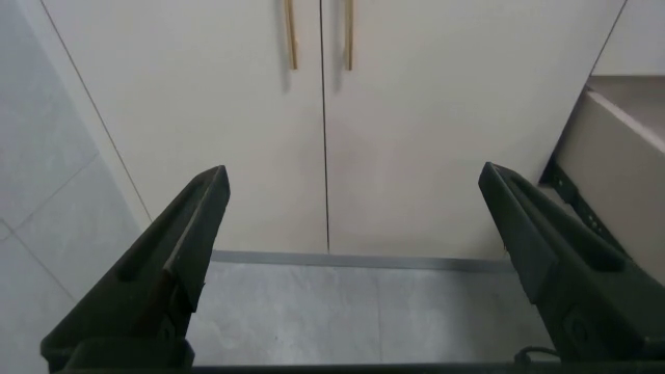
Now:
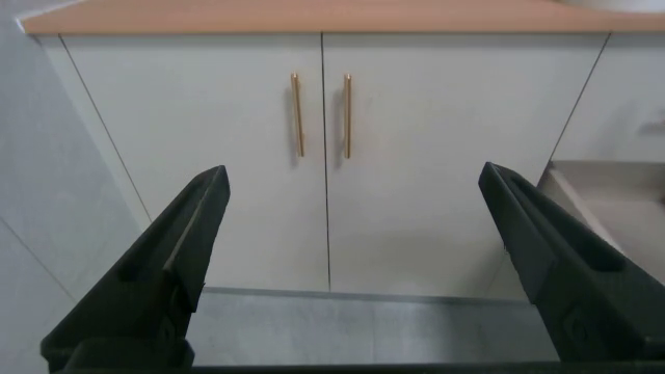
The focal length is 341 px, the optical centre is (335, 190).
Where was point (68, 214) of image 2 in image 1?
[14, 136]
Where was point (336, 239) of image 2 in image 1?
[335, 186]
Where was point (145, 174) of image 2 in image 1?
[114, 100]
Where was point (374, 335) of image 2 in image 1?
[378, 303]
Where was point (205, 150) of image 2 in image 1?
[181, 66]
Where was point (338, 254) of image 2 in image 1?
[338, 205]
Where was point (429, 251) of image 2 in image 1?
[442, 202]
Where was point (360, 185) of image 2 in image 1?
[363, 112]
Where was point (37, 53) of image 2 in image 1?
out of view
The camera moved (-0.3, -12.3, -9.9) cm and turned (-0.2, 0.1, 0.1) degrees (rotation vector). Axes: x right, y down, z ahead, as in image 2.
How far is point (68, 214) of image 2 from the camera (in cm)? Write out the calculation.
In image 1: (14, 136)
Lens distortion: too large to triangulate
Depth by eye: about 58.4 cm
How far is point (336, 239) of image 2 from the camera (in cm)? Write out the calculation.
In image 1: (335, 186)
Lens distortion: small
Corrected for the turn = (335, 186) rotated by (0.2, -0.1, -0.1) degrees = (334, 185)
Shift in y = 185 - 239 = -54 px
Pixels from centre = 185 - 190 = -5 px
Depth = (focal length * move down - pixels from centre * move ahead) / shift = (341 * (-12.3) - (-5) * (-9.9)) / (-54) = (-4194.3 - 49.5) / (-54) = -4243.8 / (-54) = 78.6 cm
